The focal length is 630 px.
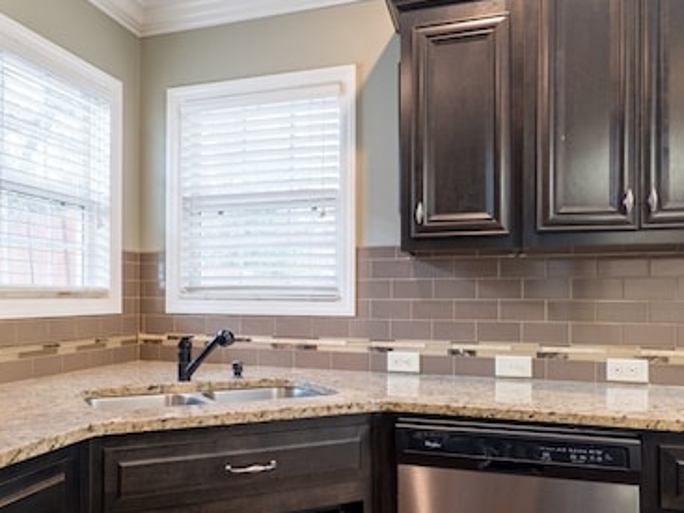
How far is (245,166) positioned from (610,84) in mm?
1511

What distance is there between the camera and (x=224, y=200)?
2985 millimetres

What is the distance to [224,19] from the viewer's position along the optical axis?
119 inches

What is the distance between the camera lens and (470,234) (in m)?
2.41

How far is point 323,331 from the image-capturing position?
111 inches

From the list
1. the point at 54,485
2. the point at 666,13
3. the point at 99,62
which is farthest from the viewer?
the point at 99,62

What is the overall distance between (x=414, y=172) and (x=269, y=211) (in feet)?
2.55

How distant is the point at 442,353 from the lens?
271 centimetres

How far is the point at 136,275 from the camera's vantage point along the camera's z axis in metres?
3.03

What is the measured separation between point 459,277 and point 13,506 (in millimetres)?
1915

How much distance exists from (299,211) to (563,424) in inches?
57.9

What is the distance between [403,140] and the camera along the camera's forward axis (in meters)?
2.48

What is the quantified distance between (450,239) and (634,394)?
0.82 m

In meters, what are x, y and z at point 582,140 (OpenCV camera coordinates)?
(0.80, -0.38, 2.30)

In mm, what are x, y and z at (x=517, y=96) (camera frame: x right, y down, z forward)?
(610, -565, 2395)

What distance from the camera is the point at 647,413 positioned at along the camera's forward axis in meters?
1.95

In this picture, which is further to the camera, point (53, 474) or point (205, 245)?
point (205, 245)

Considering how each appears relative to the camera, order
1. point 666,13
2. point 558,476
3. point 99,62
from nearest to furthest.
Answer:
point 558,476 < point 666,13 < point 99,62

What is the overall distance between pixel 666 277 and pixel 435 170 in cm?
96

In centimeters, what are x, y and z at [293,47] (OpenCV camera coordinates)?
(-23, -95, 295)

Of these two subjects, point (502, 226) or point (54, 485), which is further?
point (502, 226)

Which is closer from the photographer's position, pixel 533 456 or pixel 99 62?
pixel 533 456

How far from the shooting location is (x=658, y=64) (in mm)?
2253
